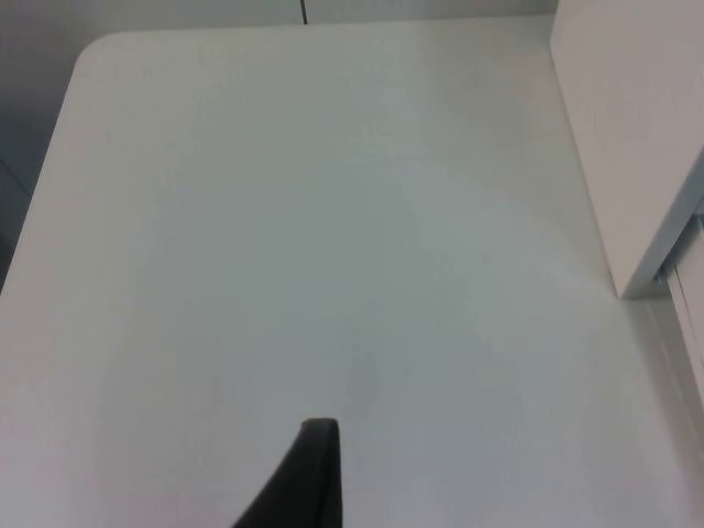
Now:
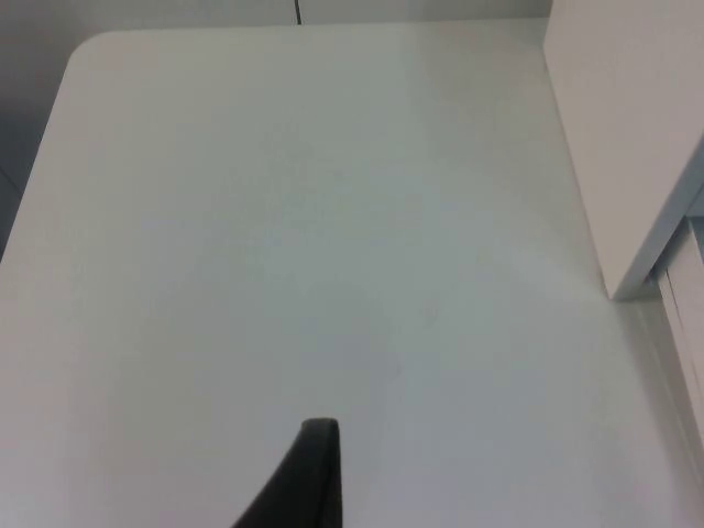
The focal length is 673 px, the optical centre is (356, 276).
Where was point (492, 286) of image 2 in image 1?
[500, 285]
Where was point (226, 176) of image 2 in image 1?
[233, 176]
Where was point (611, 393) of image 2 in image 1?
[620, 391]
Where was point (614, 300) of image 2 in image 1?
[623, 299]
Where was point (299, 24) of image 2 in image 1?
[306, 23]
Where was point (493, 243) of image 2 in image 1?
[501, 242]
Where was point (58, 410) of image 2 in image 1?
[68, 410]
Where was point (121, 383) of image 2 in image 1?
[130, 382]
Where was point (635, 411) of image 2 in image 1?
[644, 410]
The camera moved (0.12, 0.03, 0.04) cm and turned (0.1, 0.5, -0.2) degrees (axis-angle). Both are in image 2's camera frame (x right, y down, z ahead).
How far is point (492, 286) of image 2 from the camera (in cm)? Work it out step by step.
In image 1: (500, 285)
Lens distortion: small
Corrected for the turn = (500, 285) rotated by (-0.1, -0.5, 0.2) degrees = (494, 287)
Disparity in x = 494 − 492 = 2 px, too small to triangulate
Depth by eye ≈ 48.4 cm
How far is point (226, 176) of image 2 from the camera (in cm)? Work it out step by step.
In image 1: (233, 176)
Lens distortion: small
Corrected for the turn = (233, 176) rotated by (-0.1, -0.5, 0.2) degrees = (227, 177)
Disparity in x = 227 − 226 = 1 px, too small to triangulate
Depth by eye ≈ 54.9 cm
